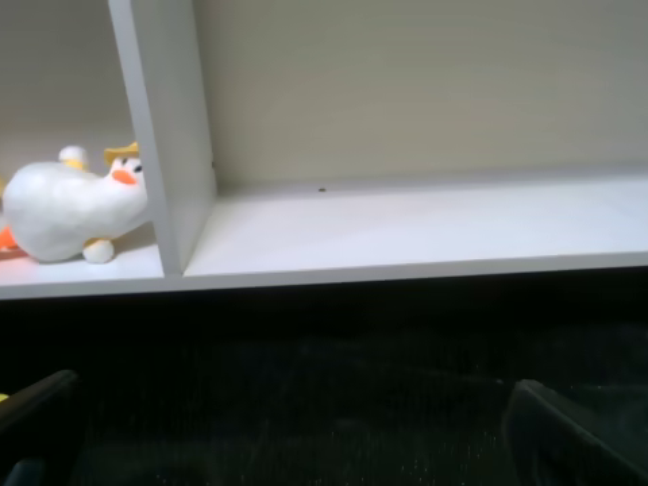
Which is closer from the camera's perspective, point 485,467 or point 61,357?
point 485,467

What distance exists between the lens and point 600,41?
0.429 metres

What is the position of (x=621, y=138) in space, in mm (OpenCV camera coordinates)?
(304, -107, 471)

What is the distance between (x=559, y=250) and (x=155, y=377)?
0.321m

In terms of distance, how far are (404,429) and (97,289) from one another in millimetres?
233

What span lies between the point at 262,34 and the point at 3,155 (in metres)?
0.275

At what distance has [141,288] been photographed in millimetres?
305

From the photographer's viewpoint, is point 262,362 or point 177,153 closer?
point 177,153

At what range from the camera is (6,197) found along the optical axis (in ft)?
1.024

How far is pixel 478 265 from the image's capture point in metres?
0.320

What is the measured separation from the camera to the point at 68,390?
83mm

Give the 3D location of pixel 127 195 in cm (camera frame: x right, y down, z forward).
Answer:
(-14.1, -3.4, 30.9)

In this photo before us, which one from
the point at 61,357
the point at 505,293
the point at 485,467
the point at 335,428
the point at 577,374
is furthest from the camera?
the point at 505,293

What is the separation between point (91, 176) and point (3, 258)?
0.106 meters

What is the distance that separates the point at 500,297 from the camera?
42.1cm

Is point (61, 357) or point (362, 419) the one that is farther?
point (61, 357)

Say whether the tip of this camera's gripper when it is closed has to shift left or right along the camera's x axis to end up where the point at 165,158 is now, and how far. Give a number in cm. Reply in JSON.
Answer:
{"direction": "left", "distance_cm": 9.9}

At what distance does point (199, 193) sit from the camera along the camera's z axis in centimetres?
36.7

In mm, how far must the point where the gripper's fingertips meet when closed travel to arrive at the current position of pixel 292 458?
209

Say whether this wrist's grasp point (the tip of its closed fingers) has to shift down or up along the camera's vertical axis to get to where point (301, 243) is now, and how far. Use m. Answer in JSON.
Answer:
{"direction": "up", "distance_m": 0.031}

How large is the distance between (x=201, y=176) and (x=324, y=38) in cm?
16.9

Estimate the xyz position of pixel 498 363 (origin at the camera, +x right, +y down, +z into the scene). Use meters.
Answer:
(0.134, 0.093, 0.347)

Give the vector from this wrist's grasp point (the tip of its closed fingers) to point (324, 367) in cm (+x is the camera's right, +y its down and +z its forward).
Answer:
(0.6, 6.7, 25.0)

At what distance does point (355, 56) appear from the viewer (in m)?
0.414

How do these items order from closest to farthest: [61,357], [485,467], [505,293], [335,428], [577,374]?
[485,467] → [335,428] → [577,374] → [61,357] → [505,293]

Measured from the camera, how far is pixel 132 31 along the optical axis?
24.3 centimetres

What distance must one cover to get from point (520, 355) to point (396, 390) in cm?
10.7
